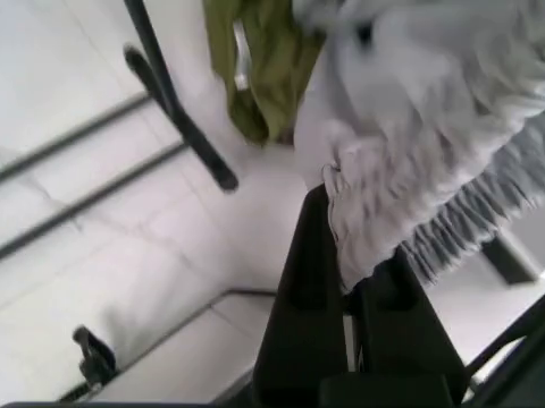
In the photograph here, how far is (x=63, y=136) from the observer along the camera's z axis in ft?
2.63

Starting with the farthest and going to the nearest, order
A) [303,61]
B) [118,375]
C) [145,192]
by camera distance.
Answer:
[145,192] > [118,375] > [303,61]

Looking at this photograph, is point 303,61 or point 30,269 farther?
point 30,269

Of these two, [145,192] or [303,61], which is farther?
[145,192]

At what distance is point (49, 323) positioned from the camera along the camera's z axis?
2.254 ft

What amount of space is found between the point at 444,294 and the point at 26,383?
77.8cm

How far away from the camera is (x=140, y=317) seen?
693mm

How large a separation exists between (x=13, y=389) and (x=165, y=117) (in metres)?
0.56

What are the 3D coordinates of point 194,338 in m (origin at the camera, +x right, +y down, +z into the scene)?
(-0.139, 0.245, 0.684)

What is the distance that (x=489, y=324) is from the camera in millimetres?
694

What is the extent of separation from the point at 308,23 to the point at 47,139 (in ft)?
2.22

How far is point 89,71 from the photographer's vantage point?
85.7 centimetres

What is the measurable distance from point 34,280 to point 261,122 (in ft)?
1.81

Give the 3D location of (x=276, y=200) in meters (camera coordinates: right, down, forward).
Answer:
(0.012, -0.008, 0.766)

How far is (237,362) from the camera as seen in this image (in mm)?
673

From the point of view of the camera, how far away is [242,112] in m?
0.43

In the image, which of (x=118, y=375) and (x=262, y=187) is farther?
(x=262, y=187)

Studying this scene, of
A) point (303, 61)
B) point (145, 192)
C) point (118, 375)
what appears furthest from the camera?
point (145, 192)

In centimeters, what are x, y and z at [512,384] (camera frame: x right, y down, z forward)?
(14.1, 10.6, 20.2)

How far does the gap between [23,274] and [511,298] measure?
94.4cm

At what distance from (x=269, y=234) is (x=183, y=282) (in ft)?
0.62

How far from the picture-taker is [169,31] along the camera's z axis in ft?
2.96

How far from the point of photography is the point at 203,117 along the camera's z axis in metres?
0.82
